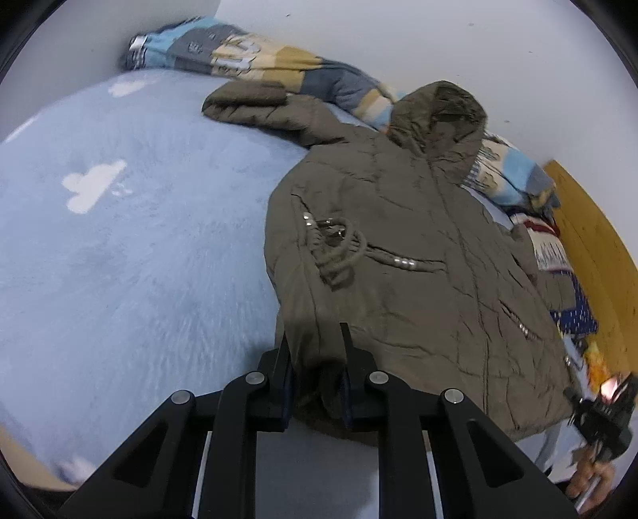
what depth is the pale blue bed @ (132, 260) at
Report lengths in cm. 15.4 cm
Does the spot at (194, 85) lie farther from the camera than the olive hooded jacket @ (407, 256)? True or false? true
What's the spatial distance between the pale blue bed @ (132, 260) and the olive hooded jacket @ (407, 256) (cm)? 24.0 cm
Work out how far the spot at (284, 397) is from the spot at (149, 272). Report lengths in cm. 14.9 cm
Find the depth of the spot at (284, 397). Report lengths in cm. 7.0 cm
